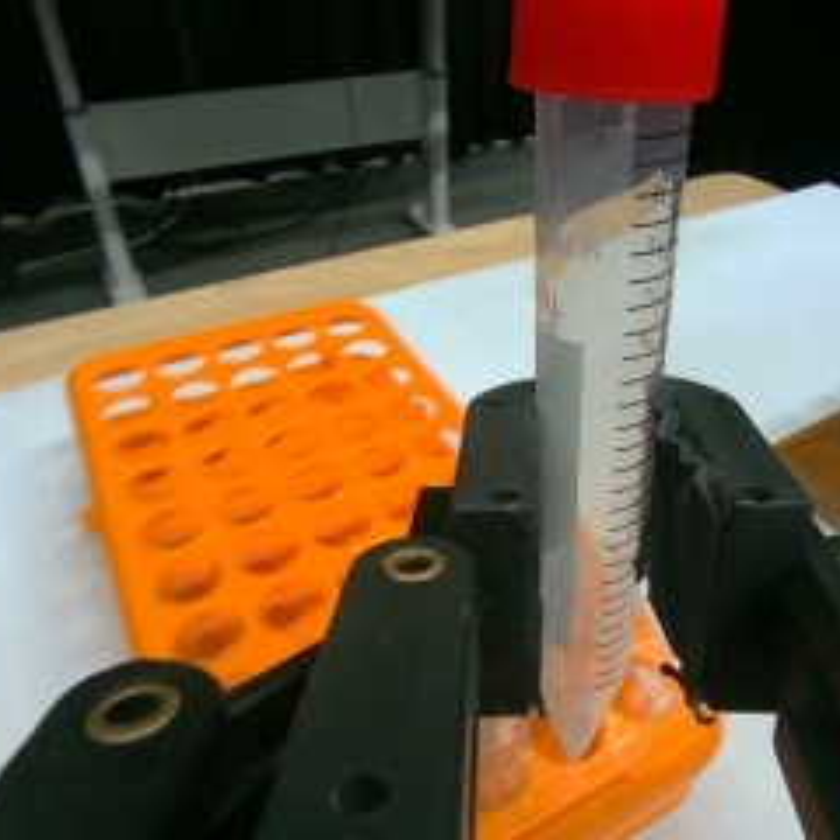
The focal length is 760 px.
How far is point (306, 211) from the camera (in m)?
2.032
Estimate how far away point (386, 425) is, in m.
0.274
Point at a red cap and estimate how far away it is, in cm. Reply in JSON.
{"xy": [631, 50], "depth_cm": 6.4}
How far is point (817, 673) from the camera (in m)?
0.070
